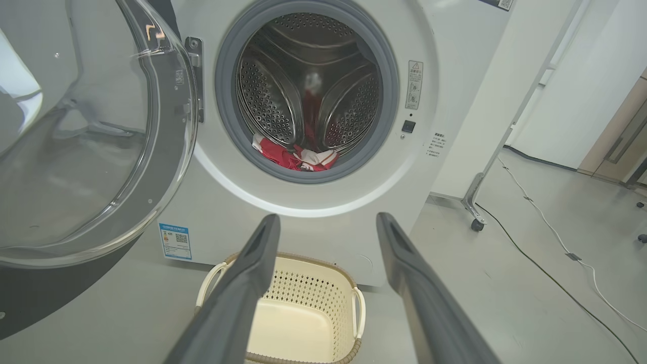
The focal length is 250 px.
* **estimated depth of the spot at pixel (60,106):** 8.0 in.
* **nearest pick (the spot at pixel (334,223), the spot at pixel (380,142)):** The spot at pixel (380,142).
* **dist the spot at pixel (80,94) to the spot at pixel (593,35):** 151.7 in.
